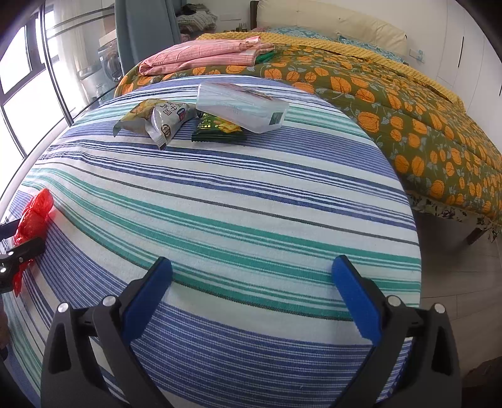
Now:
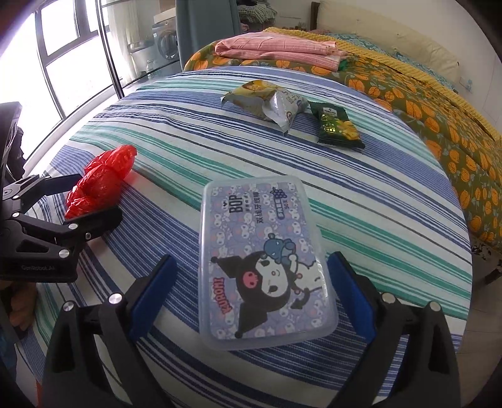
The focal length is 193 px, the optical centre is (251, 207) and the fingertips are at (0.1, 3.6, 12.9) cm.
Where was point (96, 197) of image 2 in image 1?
[27, 235]
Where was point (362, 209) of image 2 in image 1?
[226, 208]
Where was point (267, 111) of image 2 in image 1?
[149, 129]
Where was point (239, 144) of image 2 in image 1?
[124, 168]
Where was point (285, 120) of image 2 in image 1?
[160, 134]
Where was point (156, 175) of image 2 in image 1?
[67, 210]
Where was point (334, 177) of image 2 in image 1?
[198, 180]
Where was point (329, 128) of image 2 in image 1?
[205, 126]
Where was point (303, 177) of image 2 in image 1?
[165, 188]
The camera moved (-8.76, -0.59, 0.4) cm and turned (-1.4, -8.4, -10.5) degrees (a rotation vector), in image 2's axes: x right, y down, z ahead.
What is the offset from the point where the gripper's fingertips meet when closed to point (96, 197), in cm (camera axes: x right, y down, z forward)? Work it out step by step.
Same point in image 1: (27, 235)
Lens distortion: too large to triangulate
Depth ≈ 11.9 cm
Right of the camera ≈ -12.5 cm
Down from the camera ≈ -0.8 cm
From the fingertips = (right, down, depth) - fingertips = (-12.5, -0.8, 11.9) - (0.1, 3.6, 12.9) = (-12.6, -4.4, -1.0) cm
Between the fingers? no
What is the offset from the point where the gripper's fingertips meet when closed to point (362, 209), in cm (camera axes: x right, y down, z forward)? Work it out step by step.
Same point in image 1: (226, 208)
Lens distortion: too large to triangulate
Depth ≈ 13.6 cm
Right of the camera ≈ 8.9 cm
Down from the camera ≈ 0.1 cm
From the fingertips = (right, down, depth) - fingertips = (8.9, 0.1, 13.6) - (0.1, 3.6, 12.9) = (8.8, -3.5, 0.7) cm
Between the fingers? no
